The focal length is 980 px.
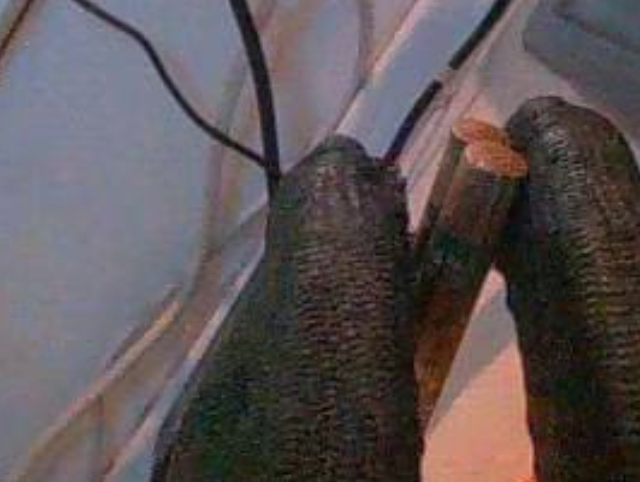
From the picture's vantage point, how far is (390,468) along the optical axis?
0.213 feet

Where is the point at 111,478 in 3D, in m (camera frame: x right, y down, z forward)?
(-0.110, 0.125, 0.554)

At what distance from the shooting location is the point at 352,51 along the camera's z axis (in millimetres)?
483

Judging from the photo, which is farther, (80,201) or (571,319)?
(80,201)

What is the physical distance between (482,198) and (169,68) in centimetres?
39.9

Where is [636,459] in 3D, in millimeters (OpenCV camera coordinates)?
(20, 14, 64)

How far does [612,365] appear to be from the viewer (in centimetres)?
6.8

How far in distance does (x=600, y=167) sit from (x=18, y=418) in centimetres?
51.1

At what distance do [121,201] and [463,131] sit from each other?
41.9 centimetres

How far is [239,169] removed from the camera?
49.1cm

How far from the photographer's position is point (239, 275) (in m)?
0.509

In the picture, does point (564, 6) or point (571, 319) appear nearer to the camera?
point (571, 319)

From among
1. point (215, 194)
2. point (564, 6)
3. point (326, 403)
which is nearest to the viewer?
point (326, 403)

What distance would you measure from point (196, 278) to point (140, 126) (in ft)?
0.272

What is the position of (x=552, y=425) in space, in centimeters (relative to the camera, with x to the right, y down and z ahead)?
(1.8, 1.4, 7.8)

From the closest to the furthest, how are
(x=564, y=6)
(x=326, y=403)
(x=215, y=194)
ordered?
(x=326, y=403) → (x=564, y=6) → (x=215, y=194)

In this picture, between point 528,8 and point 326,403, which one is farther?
point 528,8

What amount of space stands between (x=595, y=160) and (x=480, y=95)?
351 millimetres

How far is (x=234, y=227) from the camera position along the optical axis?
1.643ft

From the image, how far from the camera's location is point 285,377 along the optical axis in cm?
6.9

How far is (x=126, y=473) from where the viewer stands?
0.549 m

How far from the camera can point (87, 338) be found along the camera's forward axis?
0.532m

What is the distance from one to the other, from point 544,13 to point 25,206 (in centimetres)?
27.4
